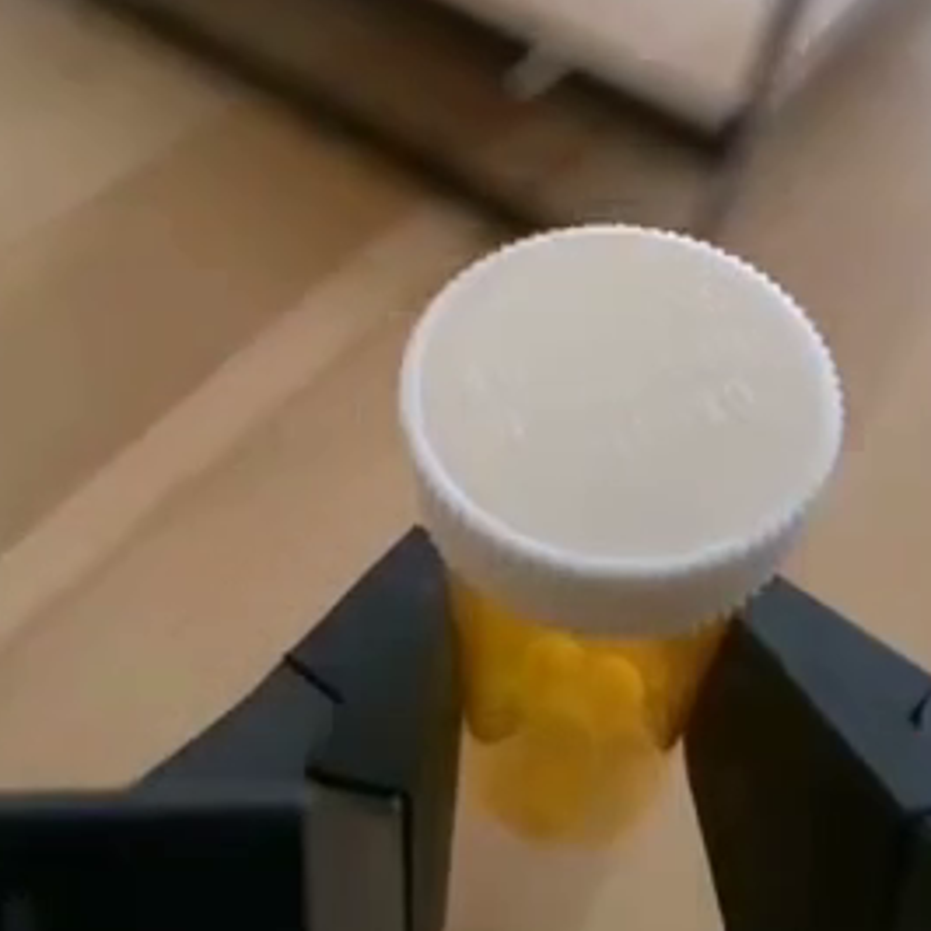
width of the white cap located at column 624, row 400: 0.03 m.
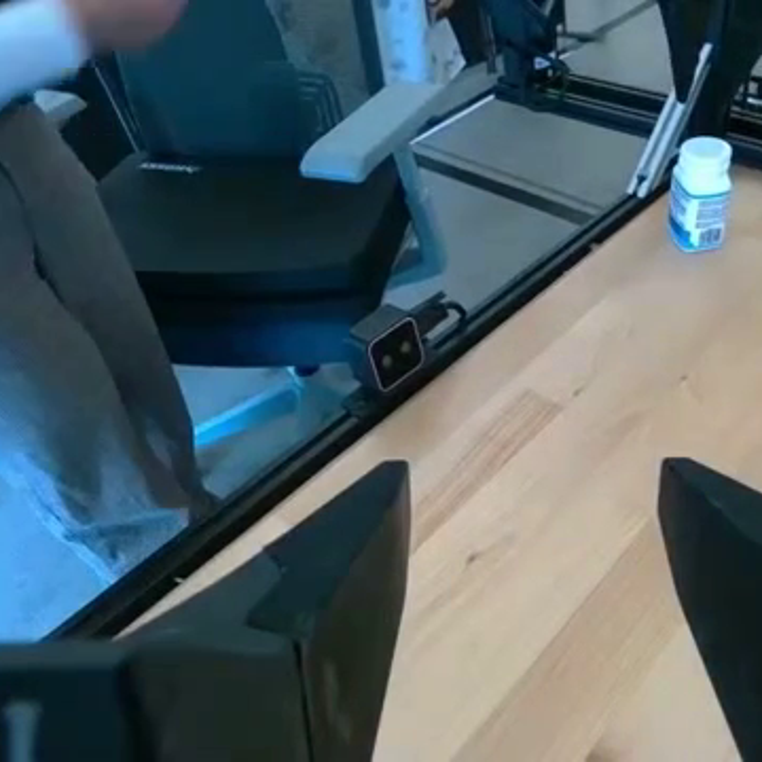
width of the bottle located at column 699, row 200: 0.05 m.
